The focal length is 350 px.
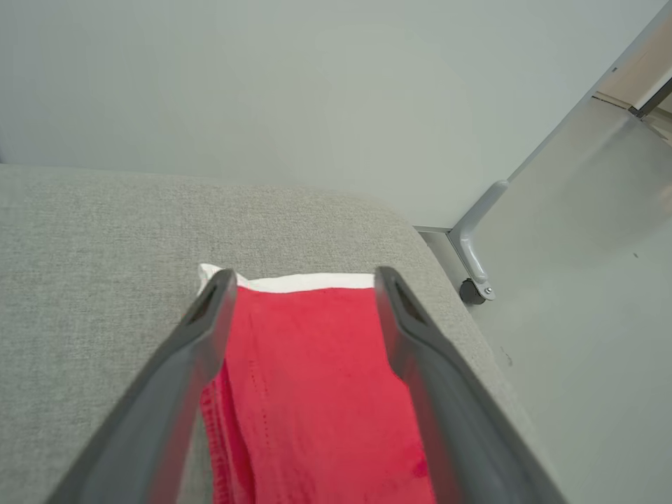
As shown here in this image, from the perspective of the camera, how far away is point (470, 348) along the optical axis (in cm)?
28.1

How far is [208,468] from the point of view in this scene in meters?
0.16

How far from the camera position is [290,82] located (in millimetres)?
504

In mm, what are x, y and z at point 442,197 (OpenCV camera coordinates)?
(242, -126, 828)

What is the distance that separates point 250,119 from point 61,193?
1.163 feet

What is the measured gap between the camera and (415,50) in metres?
0.52

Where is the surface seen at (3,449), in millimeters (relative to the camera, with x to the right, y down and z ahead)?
(-140, 84, 126)

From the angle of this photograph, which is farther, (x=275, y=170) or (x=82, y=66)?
(x=275, y=170)

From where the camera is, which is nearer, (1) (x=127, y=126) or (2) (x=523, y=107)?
(1) (x=127, y=126)

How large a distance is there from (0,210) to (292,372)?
0.692 ft

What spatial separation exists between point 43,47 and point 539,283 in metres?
1.20

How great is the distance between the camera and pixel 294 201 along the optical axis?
32.1cm

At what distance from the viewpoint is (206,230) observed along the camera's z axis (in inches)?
9.78

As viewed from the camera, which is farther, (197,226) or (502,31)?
(502,31)

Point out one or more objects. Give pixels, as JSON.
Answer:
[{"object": "garment", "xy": [313, 391]}]

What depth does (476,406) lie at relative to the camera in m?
0.07

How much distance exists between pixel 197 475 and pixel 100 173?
0.23 m

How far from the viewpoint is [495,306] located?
918 millimetres
